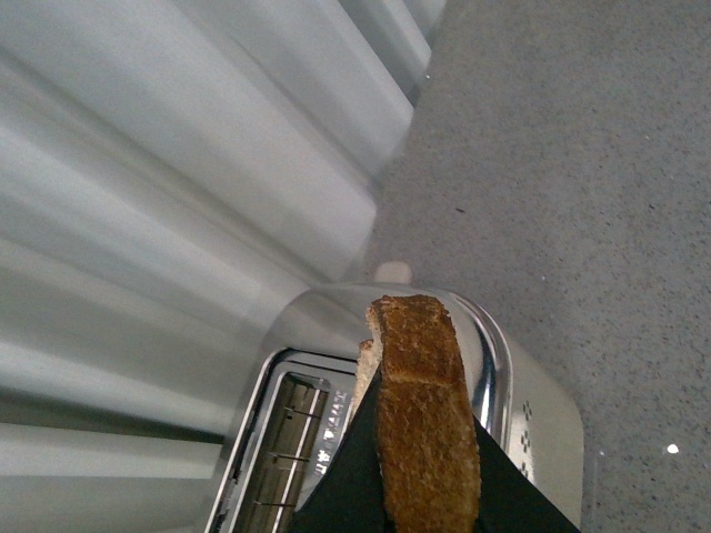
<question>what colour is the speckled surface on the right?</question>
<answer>grey with small light and dark specks</answer>
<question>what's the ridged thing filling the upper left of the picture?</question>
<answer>it's a pale, ridged surface that looks like a corrugated panel or wall.</answer>
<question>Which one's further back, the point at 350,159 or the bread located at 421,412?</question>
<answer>point at 350,159</answer>
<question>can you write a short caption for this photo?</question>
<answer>a gripper holds a slice of toasted bread above a toaster on a speckled grey counter.</answer>
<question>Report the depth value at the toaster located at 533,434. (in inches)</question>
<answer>8.0</answer>
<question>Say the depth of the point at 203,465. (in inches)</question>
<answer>14.1</answer>
